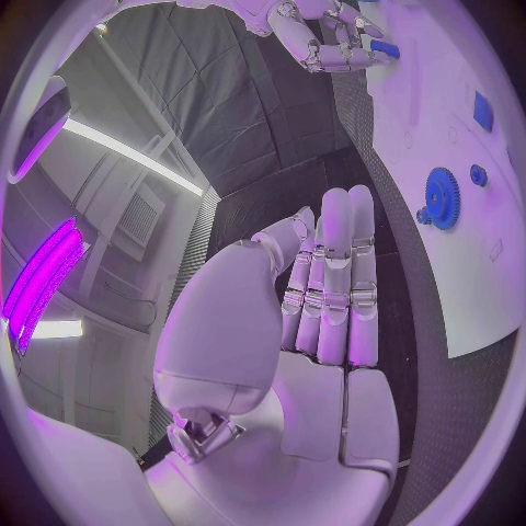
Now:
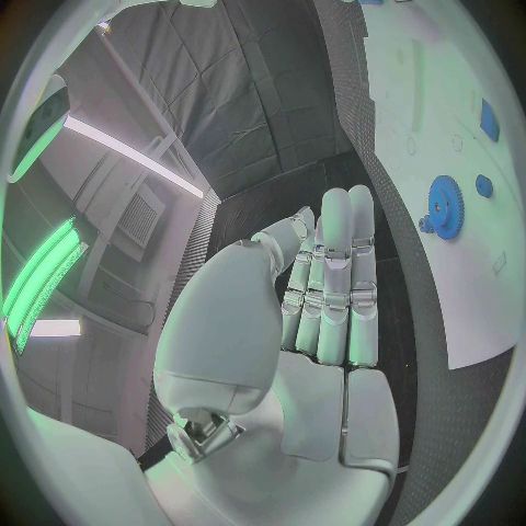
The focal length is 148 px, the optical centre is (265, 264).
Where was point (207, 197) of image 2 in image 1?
[207, 195]
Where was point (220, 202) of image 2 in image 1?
[220, 199]
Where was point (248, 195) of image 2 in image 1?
[248, 192]
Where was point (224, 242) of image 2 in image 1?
[224, 241]
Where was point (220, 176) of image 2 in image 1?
[220, 174]
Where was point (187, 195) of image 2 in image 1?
[187, 193]
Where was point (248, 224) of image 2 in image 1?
[247, 221]
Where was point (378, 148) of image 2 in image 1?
[376, 143]
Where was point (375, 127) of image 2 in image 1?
[373, 122]
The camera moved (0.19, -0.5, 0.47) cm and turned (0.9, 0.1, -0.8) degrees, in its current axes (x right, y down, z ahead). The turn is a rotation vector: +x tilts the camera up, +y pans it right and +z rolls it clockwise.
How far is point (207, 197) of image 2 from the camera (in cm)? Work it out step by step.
Match in image 1: (207, 195)
Lens distortion: too large to triangulate
Estimated depth ≈ 170.5 cm
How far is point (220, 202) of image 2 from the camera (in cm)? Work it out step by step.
Match in image 1: (220, 199)
Lens distortion: too large to triangulate
Estimated depth ≈ 148.4 cm
